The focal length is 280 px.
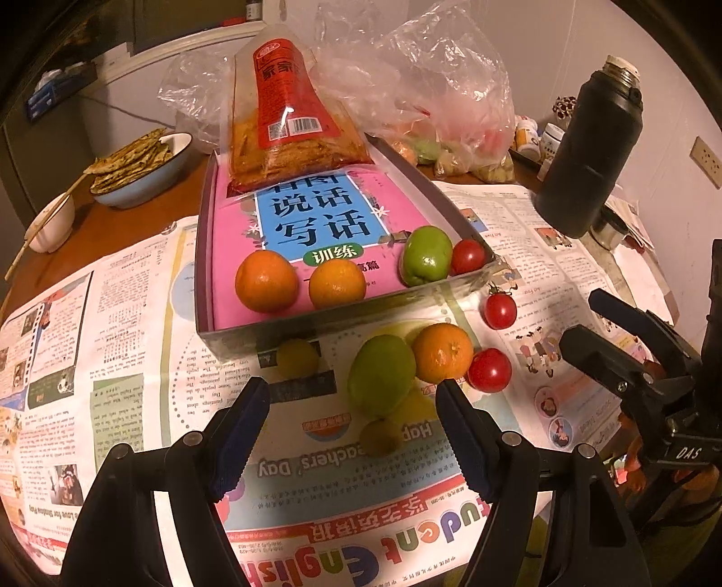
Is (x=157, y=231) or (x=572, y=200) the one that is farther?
(x=572, y=200)

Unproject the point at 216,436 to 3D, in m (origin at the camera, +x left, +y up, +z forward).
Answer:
(0.043, -0.040, 0.072)

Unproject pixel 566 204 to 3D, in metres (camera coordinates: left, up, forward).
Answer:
(-0.294, 0.145, 0.286)

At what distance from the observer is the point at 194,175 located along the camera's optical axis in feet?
1.077

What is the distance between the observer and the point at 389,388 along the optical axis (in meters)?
0.146

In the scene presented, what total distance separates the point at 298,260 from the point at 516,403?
8.17 inches

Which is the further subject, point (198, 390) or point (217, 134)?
point (217, 134)

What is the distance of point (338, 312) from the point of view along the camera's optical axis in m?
0.172

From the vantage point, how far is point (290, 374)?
16.6cm

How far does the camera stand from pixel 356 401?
0.150 meters

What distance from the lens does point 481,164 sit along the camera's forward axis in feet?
1.105

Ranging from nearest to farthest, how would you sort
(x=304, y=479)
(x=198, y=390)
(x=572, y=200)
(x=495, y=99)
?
(x=304, y=479) < (x=198, y=390) < (x=495, y=99) < (x=572, y=200)

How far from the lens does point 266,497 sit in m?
0.130

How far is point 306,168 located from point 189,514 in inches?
12.59

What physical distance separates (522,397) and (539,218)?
0.956ft

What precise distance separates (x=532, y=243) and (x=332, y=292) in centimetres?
27.0

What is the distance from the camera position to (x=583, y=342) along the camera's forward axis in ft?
0.312
